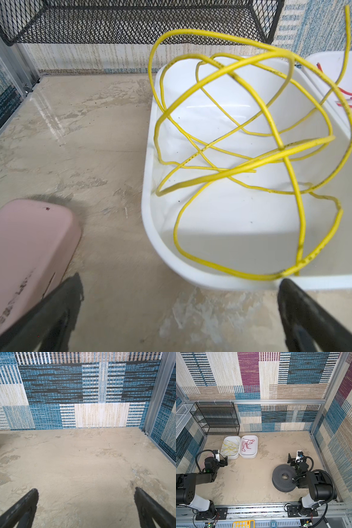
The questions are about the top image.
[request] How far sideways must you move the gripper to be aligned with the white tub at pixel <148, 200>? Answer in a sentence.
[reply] The side offset from the fingertips to the white tub at pixel <148, 200> works out to 1.8 cm left.
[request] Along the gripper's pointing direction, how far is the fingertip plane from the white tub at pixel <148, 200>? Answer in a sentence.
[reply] The fingertips would draw level with the white tub at pixel <148, 200> after a forward move of 4.6 cm.
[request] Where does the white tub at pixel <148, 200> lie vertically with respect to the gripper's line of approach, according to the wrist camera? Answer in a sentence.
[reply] To bring the jaws onto the white tub at pixel <148, 200> vertically in the wrist view, the gripper should travel 1.7 cm up.
